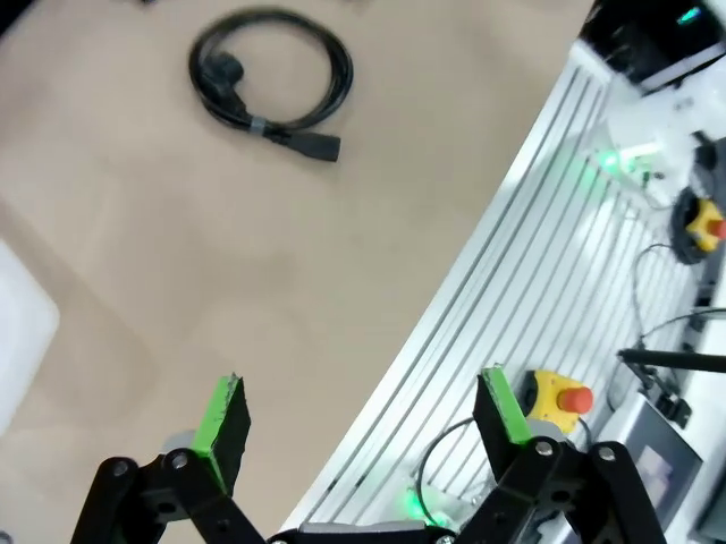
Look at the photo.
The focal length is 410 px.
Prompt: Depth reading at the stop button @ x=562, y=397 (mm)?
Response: I'd say 494 millimeters.

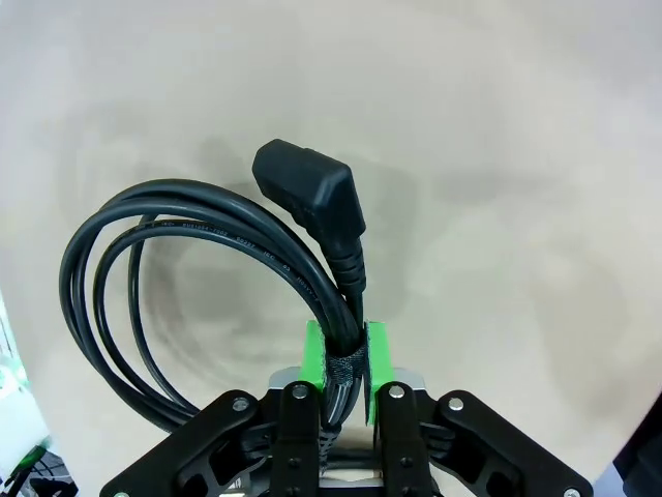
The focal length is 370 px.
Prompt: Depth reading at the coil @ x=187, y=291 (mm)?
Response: I'd say 212 millimeters.

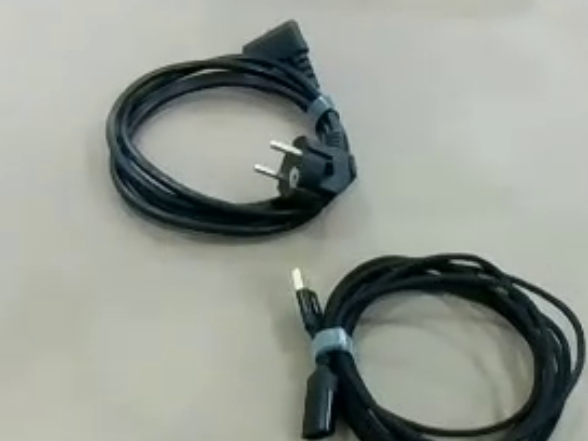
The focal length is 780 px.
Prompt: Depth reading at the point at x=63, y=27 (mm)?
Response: I'd say 565 millimeters.

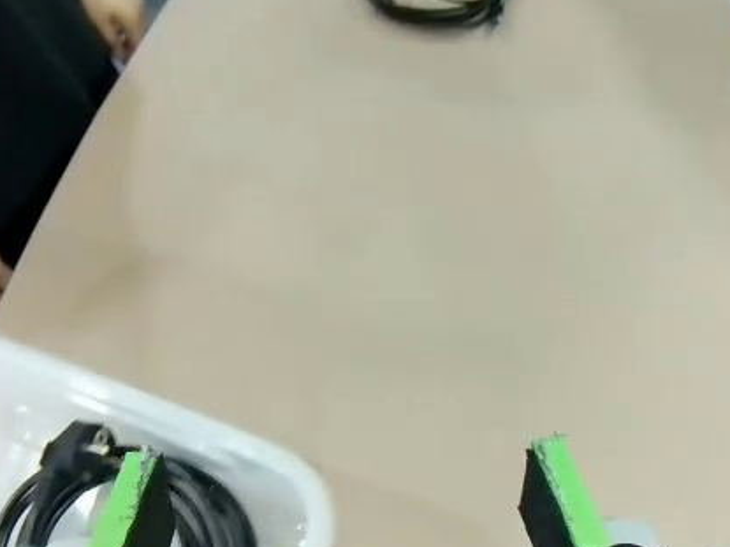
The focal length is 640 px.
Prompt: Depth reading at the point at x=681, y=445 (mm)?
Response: I'd say 367 millimeters.

